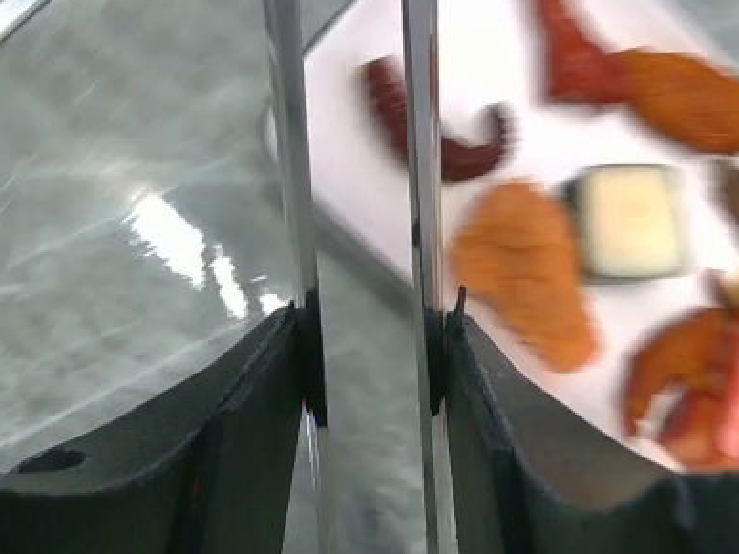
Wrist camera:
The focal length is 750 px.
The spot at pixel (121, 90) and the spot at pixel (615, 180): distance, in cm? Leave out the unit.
17.6
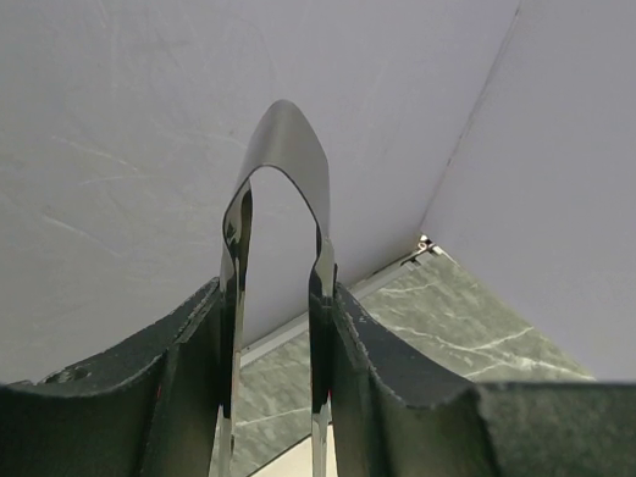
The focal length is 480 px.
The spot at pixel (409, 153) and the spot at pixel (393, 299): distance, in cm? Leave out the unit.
14.0
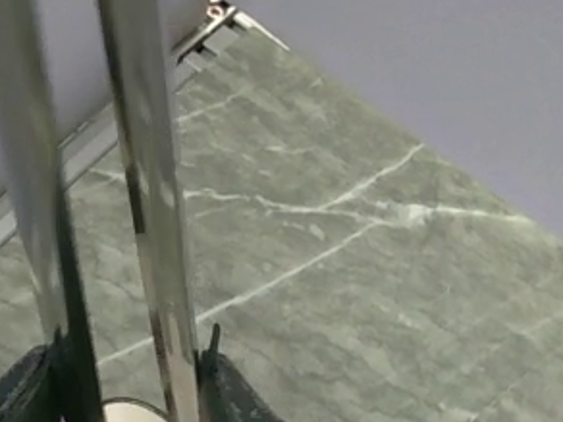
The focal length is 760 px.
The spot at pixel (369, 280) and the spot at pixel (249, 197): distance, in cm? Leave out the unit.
6.9
